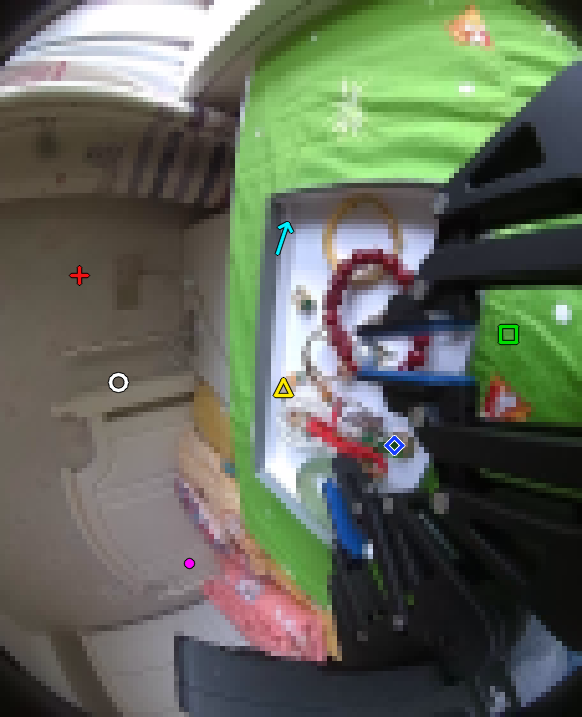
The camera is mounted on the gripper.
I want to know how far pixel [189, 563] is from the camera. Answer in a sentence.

The camera depth at pixel [189, 563] is 122.7 centimetres.

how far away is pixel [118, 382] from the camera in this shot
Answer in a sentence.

Seen from the camera, pixel [118, 382] lies at a depth of 84.4 centimetres.

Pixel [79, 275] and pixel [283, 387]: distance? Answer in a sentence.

The real-world distance between pixel [79, 275] and pixel [283, 387] is approximately 85.0 centimetres.

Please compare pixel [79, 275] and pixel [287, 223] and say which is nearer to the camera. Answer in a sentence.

Comparing pixel [79, 275] with pixel [287, 223], the nearer to the camera is pixel [287, 223].

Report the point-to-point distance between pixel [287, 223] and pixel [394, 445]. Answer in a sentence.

The distance separating pixel [287, 223] and pixel [394, 445] is roughly 19.4 centimetres.

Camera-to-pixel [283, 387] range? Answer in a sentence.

Relative to the camera, pixel [283, 387] sits at a depth of 25.9 centimetres.

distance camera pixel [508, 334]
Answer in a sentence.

The distance from the camera to pixel [508, 334] is 11.5 centimetres.

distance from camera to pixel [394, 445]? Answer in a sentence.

Pixel [394, 445] sits 17.7 centimetres from the camera.

